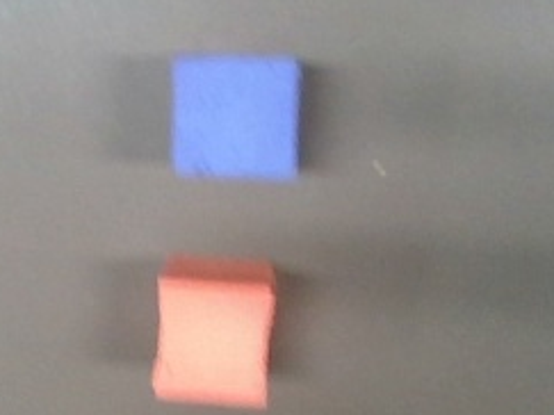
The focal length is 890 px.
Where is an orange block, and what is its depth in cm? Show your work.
Pixel: (215, 297)
Edges: (209, 402), (219, 261)
Span in pixels = √((219 - 209)² + (402 - 261)²) = 141 px
True span ≈ 7.6 cm
Distance from the camera = focal length · true span / span in pixels = 890 · 7.6 / 141 = 48.0 cm
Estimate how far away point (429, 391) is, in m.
0.511
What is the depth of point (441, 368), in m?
0.508
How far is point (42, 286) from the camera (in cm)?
52.2
